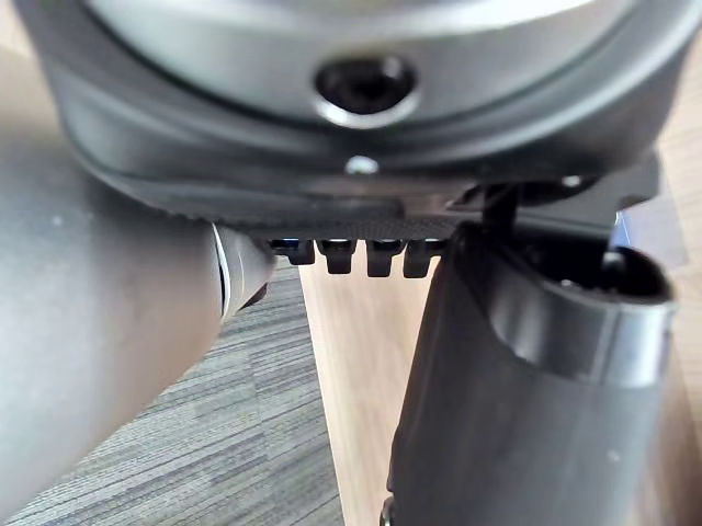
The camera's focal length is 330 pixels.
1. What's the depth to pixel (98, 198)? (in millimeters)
61 mm.
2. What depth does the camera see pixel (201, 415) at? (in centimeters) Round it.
51 cm.
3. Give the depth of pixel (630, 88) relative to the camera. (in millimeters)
45 mm.
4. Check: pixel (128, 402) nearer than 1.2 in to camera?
No.
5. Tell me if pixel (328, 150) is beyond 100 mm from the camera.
No.
